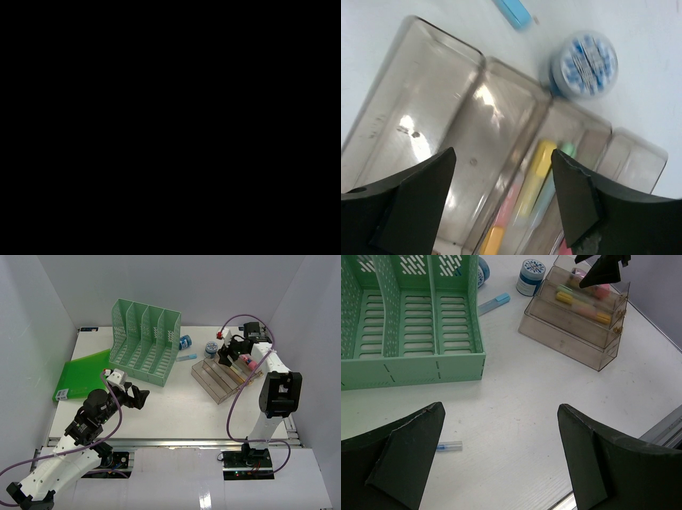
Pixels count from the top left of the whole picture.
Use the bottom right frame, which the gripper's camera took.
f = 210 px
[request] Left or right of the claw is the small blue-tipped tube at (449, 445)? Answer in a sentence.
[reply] To line up with the small blue-tipped tube at (449, 445), the gripper must shift left.
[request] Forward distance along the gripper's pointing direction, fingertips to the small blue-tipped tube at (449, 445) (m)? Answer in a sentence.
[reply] Along where the gripper points, the separation between its tips and the small blue-tipped tube at (449, 445) is 0.064 meters.
